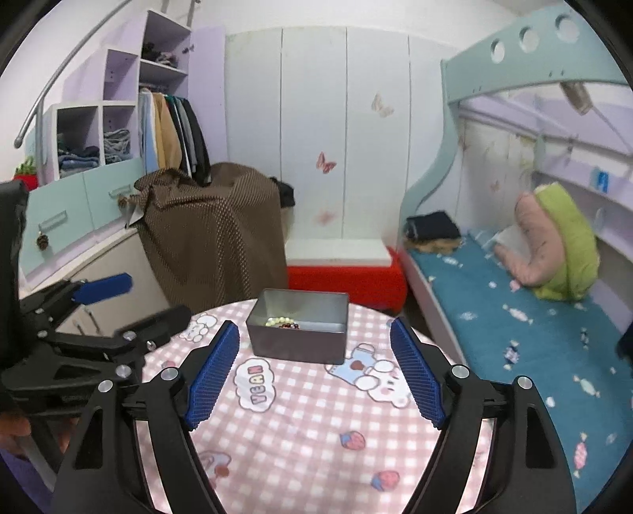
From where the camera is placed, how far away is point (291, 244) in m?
1.582

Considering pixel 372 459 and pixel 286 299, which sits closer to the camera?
pixel 372 459

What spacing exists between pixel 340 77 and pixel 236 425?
1.650m

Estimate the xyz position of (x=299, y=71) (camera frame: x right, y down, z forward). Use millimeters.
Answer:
(-80, -1181, 1172)

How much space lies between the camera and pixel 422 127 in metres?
1.268

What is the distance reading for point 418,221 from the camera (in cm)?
135.9

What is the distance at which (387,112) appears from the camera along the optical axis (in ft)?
4.123

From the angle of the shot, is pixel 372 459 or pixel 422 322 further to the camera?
pixel 422 322

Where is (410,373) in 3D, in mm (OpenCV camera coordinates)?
(42, 48, 92)

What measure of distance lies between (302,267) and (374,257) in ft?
1.368

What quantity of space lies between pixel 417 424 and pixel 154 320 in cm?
30.9

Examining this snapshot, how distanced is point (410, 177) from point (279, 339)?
145.0 cm

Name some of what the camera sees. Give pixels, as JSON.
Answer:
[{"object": "bed", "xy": [526, 336]}]

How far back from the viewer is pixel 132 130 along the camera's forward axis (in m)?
0.816

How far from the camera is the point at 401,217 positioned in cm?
153.7

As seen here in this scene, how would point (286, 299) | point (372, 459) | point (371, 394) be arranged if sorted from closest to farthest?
point (372, 459), point (371, 394), point (286, 299)

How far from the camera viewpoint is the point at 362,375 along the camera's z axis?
32.5 cm

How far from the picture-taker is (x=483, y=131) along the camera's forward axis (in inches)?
46.96
